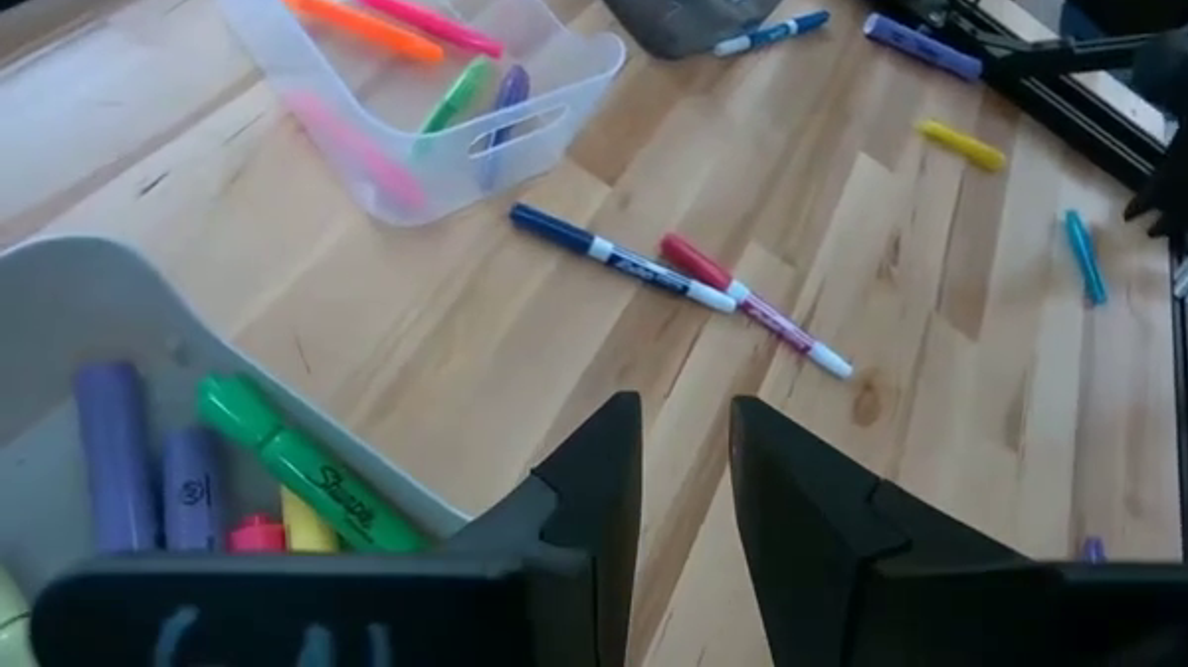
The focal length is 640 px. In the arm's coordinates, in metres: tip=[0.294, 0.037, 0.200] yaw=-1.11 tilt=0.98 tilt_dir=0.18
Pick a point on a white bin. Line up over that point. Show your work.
White bin: pixel (119, 331)
Spot straight below the gripper: (486, 603)
Gap right in the picture: about -0.148 m
Gap up in the picture: about 0.076 m
Picture right, in the arm's axes = (cos(yaw), sin(yaw)) = (cos(-1.11), sin(-1.11)) = (0.445, -0.896)
Picture up, in the arm's axes = (-sin(yaw), cos(yaw)) = (0.896, 0.445)
Move = gap right * picture right + gap up * picture up = -0.148 * (0.445, -0.896) + 0.076 * (0.896, 0.445) = (0.002, 0.166) m
New position = tip + move = (0.294, 0.037) + (0.002, 0.166) = (0.296, 0.203) m
Length of the move = sqrt(0.002^2 + 0.166^2) = 0.166 m
Already lined up (within 0.02 m)? 0.166 >= 0.02, so no
